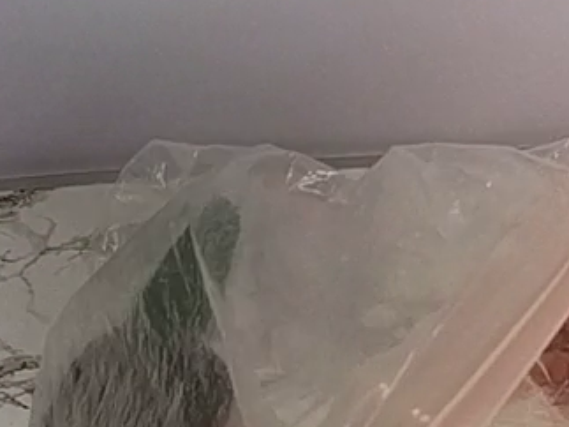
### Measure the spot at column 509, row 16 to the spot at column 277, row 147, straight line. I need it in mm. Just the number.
286

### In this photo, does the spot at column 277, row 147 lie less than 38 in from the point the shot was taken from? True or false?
True

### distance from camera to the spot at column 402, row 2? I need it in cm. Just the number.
52.8

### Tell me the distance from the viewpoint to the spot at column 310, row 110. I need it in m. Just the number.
0.616

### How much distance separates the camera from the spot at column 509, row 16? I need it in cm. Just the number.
57.0

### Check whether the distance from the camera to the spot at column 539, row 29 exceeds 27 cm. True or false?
True

